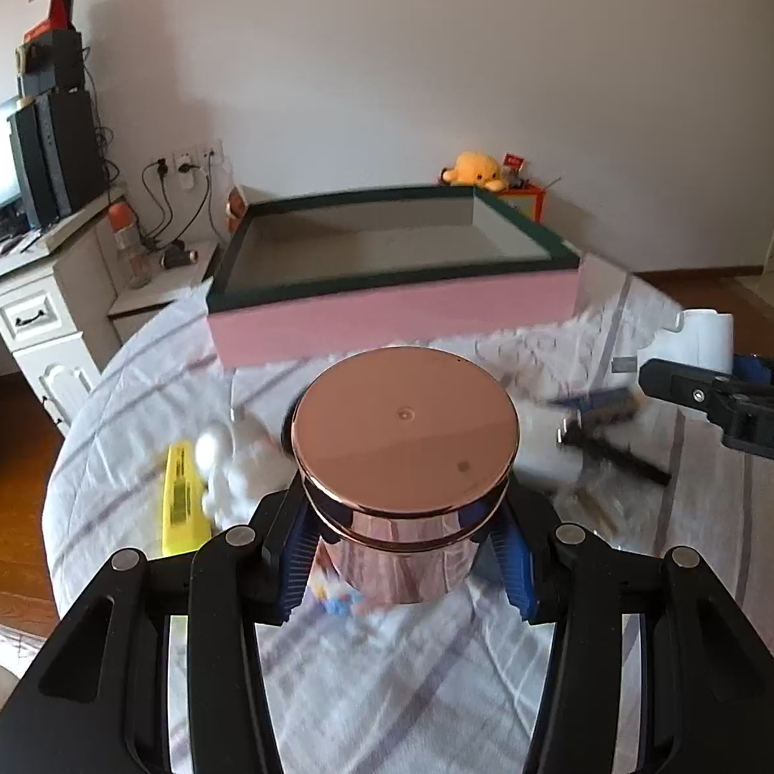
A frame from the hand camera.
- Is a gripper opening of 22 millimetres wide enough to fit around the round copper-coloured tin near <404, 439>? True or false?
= false
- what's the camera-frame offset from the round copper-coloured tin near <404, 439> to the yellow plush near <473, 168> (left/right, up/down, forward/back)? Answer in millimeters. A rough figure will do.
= right: 230, up: 601, forward: 1068
